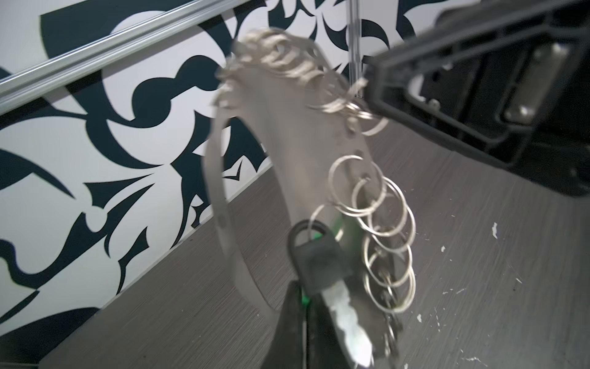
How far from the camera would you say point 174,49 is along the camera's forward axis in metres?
0.422

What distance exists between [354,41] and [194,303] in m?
0.898

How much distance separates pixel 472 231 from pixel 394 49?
494 millimetres

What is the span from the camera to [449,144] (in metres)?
0.095

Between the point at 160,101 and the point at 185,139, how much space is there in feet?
0.308

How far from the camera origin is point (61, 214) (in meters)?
0.402

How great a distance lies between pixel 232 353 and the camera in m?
0.379

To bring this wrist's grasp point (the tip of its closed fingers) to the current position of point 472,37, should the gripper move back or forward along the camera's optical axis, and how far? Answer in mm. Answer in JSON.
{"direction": "back", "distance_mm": 19}

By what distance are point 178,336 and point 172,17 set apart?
57.9cm

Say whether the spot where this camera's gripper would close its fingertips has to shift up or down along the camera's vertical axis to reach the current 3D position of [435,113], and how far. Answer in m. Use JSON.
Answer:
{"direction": "up", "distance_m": 0.076}

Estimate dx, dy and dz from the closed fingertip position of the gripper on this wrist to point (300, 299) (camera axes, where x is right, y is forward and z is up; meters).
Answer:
(0.000, -0.012, 0.005)

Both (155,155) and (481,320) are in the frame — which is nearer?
(481,320)

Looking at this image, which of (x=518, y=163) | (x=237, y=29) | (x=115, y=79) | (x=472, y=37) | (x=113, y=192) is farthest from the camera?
(x=237, y=29)

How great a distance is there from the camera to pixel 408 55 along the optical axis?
7.5 cm

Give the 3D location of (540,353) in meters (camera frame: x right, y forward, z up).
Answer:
(0.347, 0.301, -0.242)

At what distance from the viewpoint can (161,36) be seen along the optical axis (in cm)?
37.8

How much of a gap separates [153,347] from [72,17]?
1.842 feet

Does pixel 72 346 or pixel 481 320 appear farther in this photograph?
pixel 72 346

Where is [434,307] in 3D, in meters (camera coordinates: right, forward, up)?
(0.231, 0.360, -0.215)

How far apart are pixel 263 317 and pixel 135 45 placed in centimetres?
52.4

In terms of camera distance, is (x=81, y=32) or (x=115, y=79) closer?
(x=81, y=32)

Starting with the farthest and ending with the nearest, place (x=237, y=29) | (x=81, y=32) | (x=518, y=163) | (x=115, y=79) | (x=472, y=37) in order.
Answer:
(x=237, y=29), (x=115, y=79), (x=81, y=32), (x=518, y=163), (x=472, y=37)

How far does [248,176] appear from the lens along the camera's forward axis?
0.682 m

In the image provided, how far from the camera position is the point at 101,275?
49.1 centimetres

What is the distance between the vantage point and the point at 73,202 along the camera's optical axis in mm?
408

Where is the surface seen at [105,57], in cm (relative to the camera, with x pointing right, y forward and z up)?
(-32.7, 34.1, 18.4)

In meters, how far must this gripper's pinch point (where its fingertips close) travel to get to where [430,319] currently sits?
0.382
